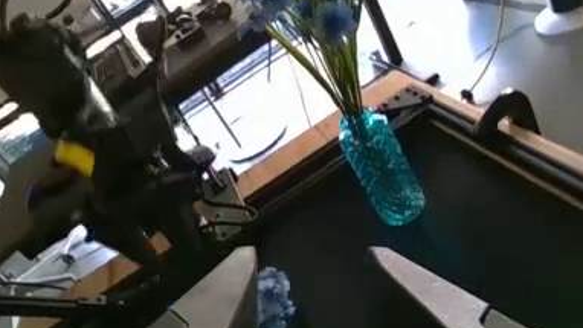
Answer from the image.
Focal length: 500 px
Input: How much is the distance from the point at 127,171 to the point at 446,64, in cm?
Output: About 241.7 cm.
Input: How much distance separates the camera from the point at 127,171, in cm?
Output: About 44.9 cm.
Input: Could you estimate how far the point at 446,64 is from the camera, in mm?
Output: About 2610 mm.
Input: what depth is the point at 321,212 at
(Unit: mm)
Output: About 645 mm.
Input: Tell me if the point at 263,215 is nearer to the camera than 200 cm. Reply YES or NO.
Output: YES.
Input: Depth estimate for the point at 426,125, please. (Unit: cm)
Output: About 68.0 cm.
